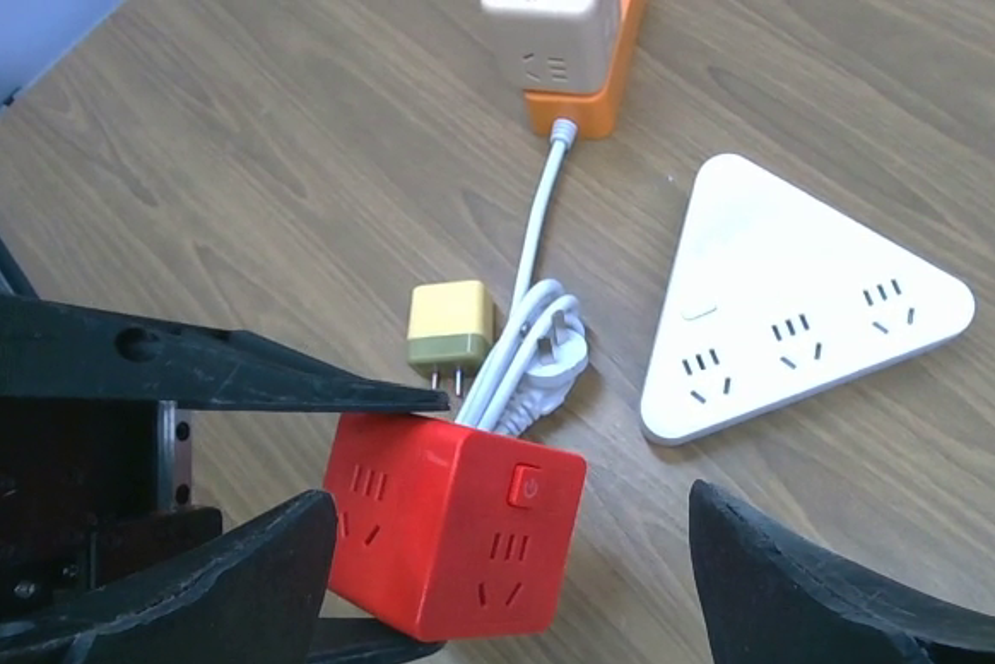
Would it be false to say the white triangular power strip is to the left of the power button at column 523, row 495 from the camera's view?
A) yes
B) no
A
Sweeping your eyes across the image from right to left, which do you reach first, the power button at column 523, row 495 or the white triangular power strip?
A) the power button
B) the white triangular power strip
B
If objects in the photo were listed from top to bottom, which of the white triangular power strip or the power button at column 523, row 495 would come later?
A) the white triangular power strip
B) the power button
B
